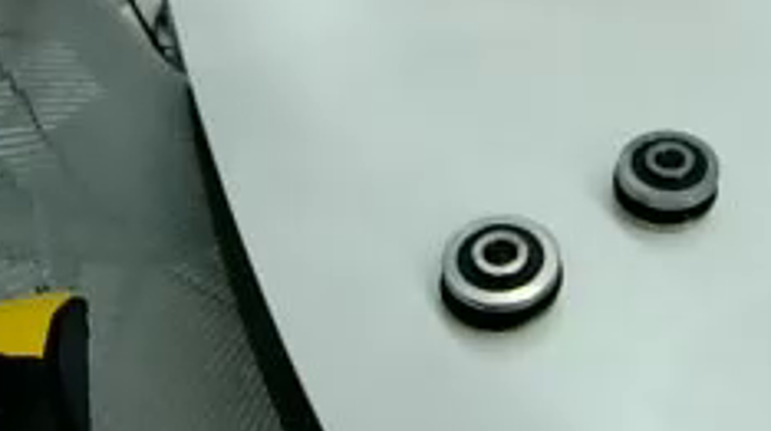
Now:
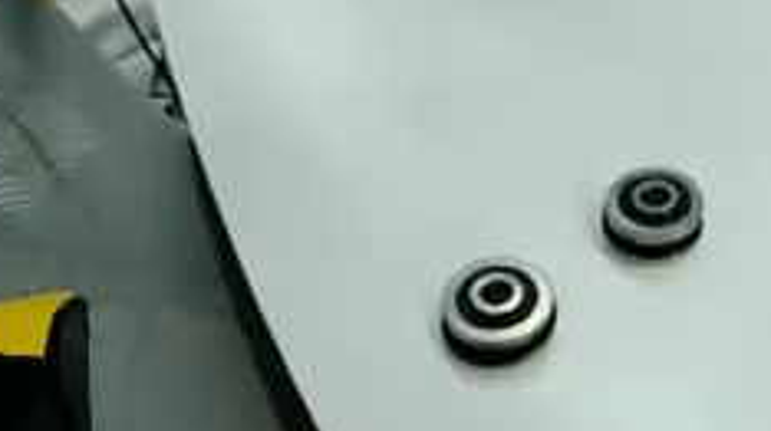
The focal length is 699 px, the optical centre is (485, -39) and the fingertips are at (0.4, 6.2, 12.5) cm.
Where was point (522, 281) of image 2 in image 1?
[527, 241]
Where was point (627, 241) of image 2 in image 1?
[639, 205]
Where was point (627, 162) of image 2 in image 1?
[641, 125]
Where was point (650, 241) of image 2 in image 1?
[663, 206]
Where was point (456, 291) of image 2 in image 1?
[458, 249]
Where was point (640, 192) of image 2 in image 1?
[654, 154]
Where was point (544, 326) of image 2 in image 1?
[549, 290]
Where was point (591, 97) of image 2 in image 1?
[603, 58]
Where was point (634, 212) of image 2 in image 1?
[647, 174]
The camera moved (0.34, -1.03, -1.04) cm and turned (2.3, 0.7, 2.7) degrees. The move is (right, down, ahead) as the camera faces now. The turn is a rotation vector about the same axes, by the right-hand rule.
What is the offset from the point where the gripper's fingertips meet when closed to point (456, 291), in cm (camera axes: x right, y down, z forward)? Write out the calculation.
Same point in image 1: (458, 249)
Lens distortion: too large to triangulate
Depth by eye ≈ 24.3 cm
Right of the camera ≈ -1.1 cm
Down from the camera ≈ 12.4 cm
From the fingertips = (right, down, depth) - fingertips = (-1.1, 12.4, 24.3) - (0.4, 6.2, 12.5) = (-1.5, 6.2, 11.8) cm
If I closed now, would that point be between the fingertips? no
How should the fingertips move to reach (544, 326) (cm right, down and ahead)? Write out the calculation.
Same point in image 1: (549, 290)
Lens distortion: large, but it has little effect on this depth
With the camera's turn undone = (549, 290) rotated by (-2.3, -0.7, -2.7) degrees = (558, 321)
Disparity in x = 558 - 544 = 14 px
Pixels from centre = 558 - 485 = 73 px
Depth = (focal length × move right - pixels from centre × move ahead) / disparity = (699 × 0.34 - 73 × (-1.04)) / 14 = (237.66 - (-75.92)) / 14 = 313.58 / 14 = 22.4 cm
Right of the camera ≈ 2.1 cm
Down from the camera ≈ 13.0 cm
From the fingertips = (right, down, depth) - fingertips = (2.1, 13.0, 22.4) - (0.4, 6.2, 12.5) = (1.7, 6.8, 9.9) cm
If I closed now, would that point be between the fingertips? no
